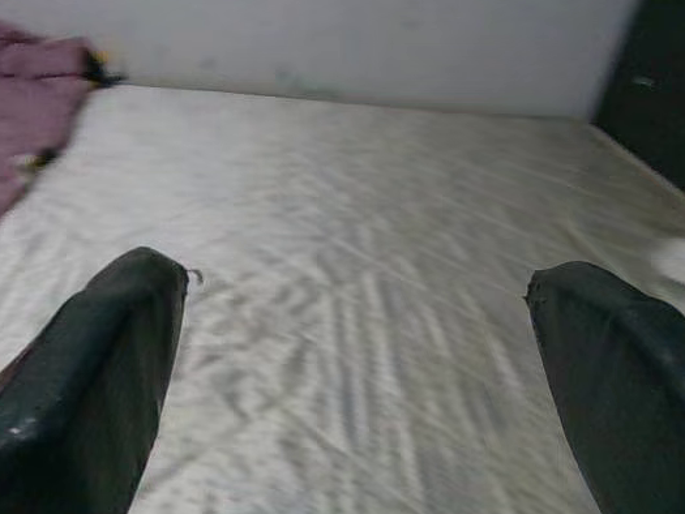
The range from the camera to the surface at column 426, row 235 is 0.88 m.
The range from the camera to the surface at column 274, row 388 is 0.57 m.
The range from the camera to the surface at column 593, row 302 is 0.08 m.
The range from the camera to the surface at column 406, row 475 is 0.51 m.
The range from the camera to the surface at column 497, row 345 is 0.68 m.
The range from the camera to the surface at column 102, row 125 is 1.08 m.
